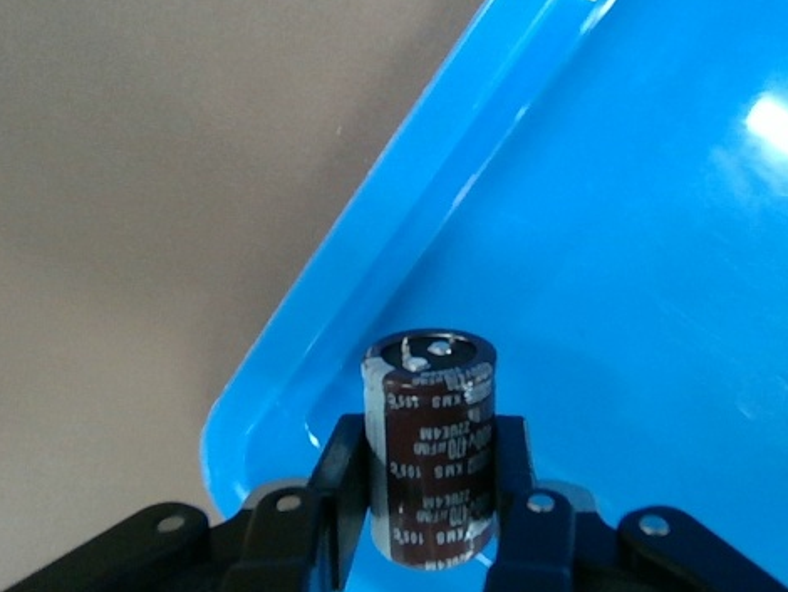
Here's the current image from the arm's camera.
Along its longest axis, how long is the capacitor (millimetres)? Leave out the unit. 53
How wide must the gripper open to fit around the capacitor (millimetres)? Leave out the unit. 27
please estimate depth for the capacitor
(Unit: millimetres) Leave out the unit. 137
